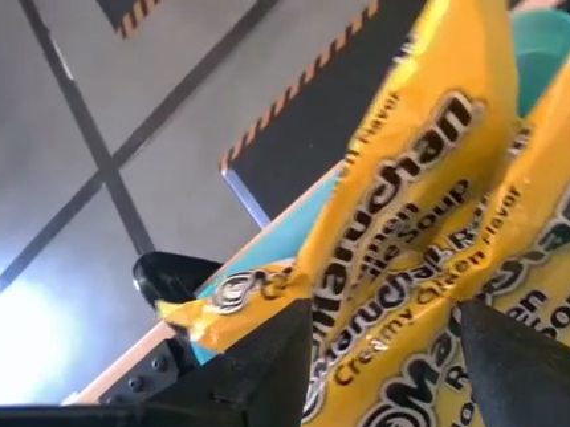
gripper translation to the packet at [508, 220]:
3 centimeters right; 2 centimeters up; 0 centimeters forward
